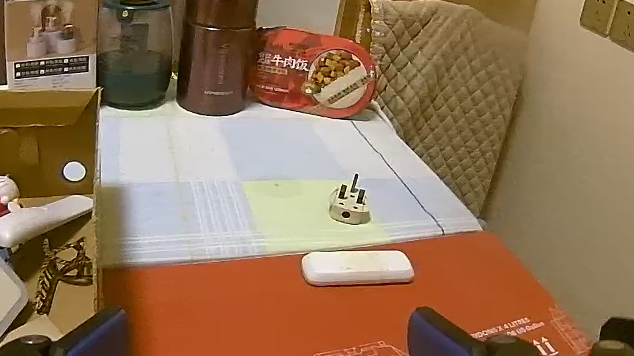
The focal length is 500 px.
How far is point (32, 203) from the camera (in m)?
0.50
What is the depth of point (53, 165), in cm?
50.1
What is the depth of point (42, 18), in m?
0.59
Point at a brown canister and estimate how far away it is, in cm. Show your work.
Position in the image: (218, 46)
Opposite edges: (181, 43), (255, 51)
Size in the image = √((255 - 181)² + (51 - 43)²) = 74 px
Physical size ≈ 11.3 cm
Distance = focal length · physical size / size in the image = 500 · 11.3 / 74 = 76.4 cm
